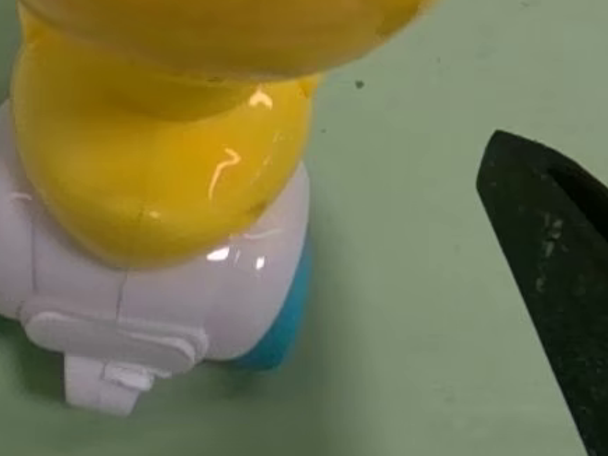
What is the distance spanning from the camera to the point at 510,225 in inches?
5.05

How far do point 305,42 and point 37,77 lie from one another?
0.053 m

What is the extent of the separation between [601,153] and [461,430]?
0.063 m

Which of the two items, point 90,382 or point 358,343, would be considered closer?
point 90,382

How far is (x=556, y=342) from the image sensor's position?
117 mm

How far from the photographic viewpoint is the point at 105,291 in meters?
0.120

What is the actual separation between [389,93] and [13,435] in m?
0.096

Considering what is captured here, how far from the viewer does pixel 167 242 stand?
0.114 m

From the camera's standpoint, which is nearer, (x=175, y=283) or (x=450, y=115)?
(x=175, y=283)

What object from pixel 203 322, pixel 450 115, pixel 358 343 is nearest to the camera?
pixel 203 322

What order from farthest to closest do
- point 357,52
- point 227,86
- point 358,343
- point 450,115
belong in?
point 450,115 > point 358,343 > point 227,86 > point 357,52

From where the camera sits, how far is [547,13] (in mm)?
201

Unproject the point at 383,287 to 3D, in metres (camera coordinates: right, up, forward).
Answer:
(0.013, -0.010, 0.169)

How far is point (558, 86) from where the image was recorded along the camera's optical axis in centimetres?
19.4

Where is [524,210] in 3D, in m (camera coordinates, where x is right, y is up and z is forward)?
(0.026, 0.002, 0.124)

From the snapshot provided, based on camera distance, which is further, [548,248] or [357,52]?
[548,248]

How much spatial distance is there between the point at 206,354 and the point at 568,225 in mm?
49

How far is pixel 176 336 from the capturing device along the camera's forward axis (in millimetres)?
125

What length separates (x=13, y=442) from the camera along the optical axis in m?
0.141

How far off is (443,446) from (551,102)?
7.2 centimetres

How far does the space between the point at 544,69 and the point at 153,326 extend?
10.8 centimetres

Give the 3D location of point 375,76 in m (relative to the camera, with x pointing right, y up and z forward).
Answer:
(0.013, 0.030, 0.185)

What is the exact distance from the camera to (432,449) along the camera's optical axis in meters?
0.160
